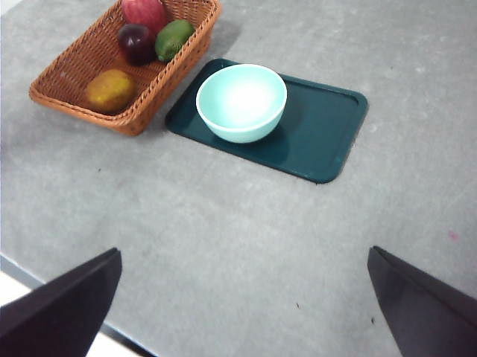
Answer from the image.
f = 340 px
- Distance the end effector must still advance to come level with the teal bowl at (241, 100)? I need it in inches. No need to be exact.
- Estimated 15 inches.
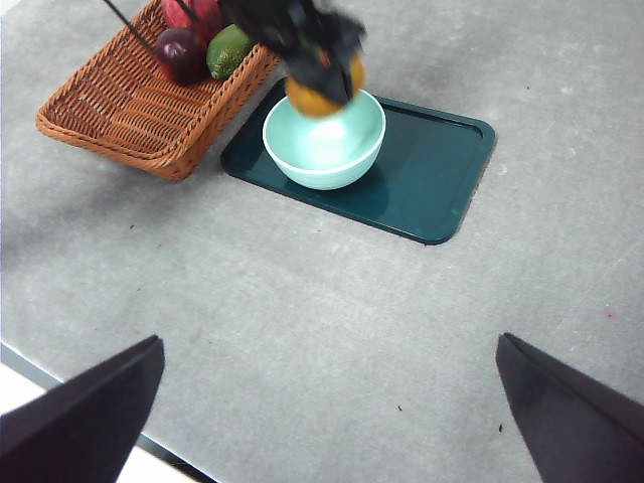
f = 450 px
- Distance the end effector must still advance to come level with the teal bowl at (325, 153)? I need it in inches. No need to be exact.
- Estimated 15 inches.
